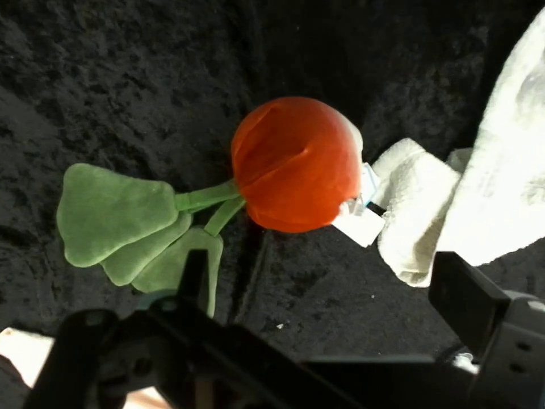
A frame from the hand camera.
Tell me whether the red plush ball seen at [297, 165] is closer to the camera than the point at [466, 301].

no

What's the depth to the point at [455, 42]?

28.3 cm

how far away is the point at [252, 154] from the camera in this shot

24.2 cm

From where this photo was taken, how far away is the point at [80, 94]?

26.8 cm

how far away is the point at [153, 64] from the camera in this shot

26.8 cm

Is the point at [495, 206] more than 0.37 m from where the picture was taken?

no

